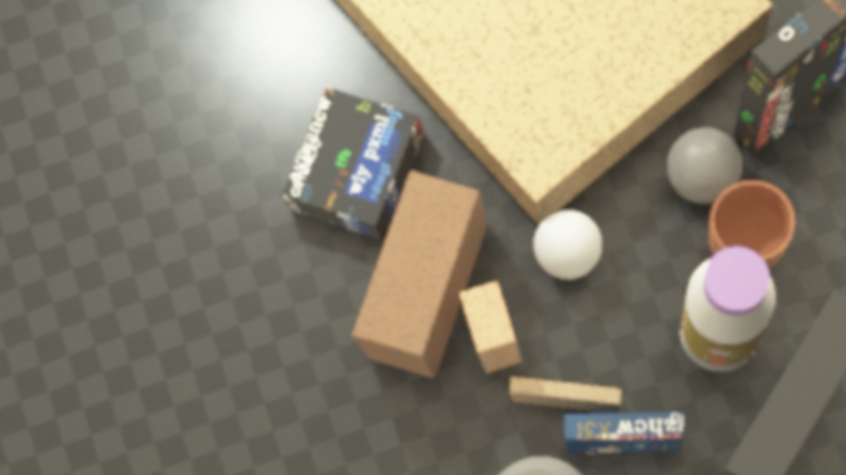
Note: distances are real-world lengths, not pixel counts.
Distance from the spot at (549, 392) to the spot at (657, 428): 62 mm
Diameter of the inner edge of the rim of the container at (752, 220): 40 mm
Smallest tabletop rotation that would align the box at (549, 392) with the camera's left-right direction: 8 degrees
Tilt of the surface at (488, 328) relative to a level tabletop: 0 degrees
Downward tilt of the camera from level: 72 degrees
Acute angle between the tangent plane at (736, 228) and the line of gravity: 90 degrees
